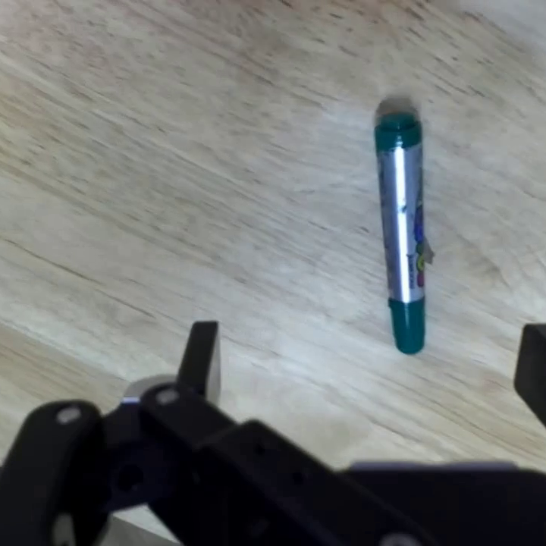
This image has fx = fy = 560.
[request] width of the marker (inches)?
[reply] 0.7 inches.
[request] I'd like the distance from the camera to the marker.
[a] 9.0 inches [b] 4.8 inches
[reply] a
